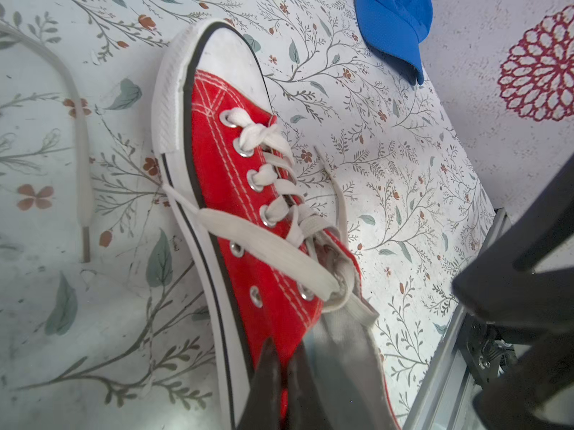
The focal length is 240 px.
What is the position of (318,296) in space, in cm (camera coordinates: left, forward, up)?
(-1.1, 8.7, -2.8)

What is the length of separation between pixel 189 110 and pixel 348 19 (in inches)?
14.21

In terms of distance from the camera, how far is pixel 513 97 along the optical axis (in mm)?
478

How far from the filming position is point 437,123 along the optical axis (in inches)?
17.10

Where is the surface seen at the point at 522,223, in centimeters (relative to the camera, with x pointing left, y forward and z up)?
(-7.7, 7.8, -0.3)

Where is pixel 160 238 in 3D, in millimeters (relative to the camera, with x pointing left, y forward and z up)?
(74, 142, -13)

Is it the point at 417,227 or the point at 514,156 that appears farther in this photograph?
the point at 514,156

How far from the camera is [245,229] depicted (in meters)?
0.093

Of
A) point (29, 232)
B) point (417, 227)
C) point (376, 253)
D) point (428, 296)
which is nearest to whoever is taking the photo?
point (29, 232)

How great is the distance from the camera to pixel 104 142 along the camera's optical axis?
14.0 cm

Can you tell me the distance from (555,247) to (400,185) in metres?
0.258

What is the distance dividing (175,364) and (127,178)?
0.101 metres

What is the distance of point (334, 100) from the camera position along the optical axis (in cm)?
28.4

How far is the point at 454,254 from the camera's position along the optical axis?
1.133 feet

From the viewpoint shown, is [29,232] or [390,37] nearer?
[29,232]

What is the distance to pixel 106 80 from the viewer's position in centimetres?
15.0

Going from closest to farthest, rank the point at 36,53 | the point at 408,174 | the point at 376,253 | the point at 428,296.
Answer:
the point at 36,53, the point at 376,253, the point at 428,296, the point at 408,174

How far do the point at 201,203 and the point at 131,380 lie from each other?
9.0 cm

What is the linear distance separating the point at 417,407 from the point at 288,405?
23.2cm

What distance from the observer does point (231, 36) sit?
15.1cm

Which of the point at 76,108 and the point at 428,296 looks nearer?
the point at 76,108

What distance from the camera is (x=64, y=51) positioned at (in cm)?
14.2

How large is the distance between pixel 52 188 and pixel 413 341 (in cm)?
30.5
